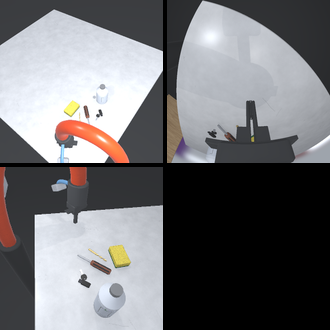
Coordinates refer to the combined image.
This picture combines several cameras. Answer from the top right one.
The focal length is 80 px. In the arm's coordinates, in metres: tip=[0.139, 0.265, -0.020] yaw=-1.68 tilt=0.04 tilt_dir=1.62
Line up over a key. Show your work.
Key: at (213, 132)
Going straight down, the gripper lands at: (250, 91)
Error right in the image ≈ -0.126 m
Error up in the image ≈ -0.196 m
Image right, in the arm's axes = (cos(yaw), sin(yaw)) = (cos(-1.68), sin(-1.68)) = (-0.109, -0.994)
Image up, in the arm's axes = (-sin(yaw), cos(yaw)) = (0.994, -0.109)
Move = error right · image right + error up · image up = -0.126 · (-0.109, -0.994) + (-0.196) · (0.994, -0.109) = (-0.181, 0.147) m
Goal = tip + move = (0.139, 0.265) + (-0.181, 0.147) = (-0.042, 0.412) m
Distance to move = √((-0.181)² + 0.147²) = 0.233 m
Lined up already (within 0.02 m)? 0.233 ≥ 0.02, so no
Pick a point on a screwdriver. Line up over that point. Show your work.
Screwdriver: at (227, 134)
Going straight down, the gripper lands at: (250, 91)
Error right in the image ≈ -0.068 m
Error up in the image ≈ -0.179 m
Image right, in the arm's axes = (cos(yaw), sin(yaw)) = (cos(-1.68), sin(-1.68)) = (-0.109, -0.994)
Image up, in the arm's axes = (-sin(yaw), cos(yaw)) = (0.994, -0.109)
Move = error right · image right + error up · image up = -0.068 · (-0.109, -0.994) + (-0.179) · (0.994, -0.109) = (-0.171, 0.087) m
Goal = tip + move = (0.139, 0.265) + (-0.171, 0.087) = (-0.032, 0.352) m
Distance to move = √((-0.171)² + 0.087²) = 0.192 m
Lined up already (within 0.02 m)? 0.192 ≥ 0.02, so no
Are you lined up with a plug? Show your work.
Plug: at (211, 134)
Going straight down, the gripper lands at: (250, 91)
Error right in the image ≈ -0.139 m
Error up in the image ≈ -0.215 m
Image right, in the arm's axes = (cos(yaw), sin(yaw)) = (cos(-1.68), sin(-1.68)) = (-0.109, -0.994)
Image up, in the arm's axes = (-sin(yaw), cos(yaw)) = (0.994, -0.109)
Move = error right · image right + error up · image up = -0.139 · (-0.109, -0.994) + (-0.215) · (0.994, -0.109) = (-0.199, 0.162) m
Goal = tip + move = (0.139, 0.265) + (-0.199, 0.162) = (-0.060, 0.427) m
Distance to move = √((-0.199)² + 0.162²) = 0.257 m
Lined up (within 0.02 m)? 0.257 ≥ 0.02, so no
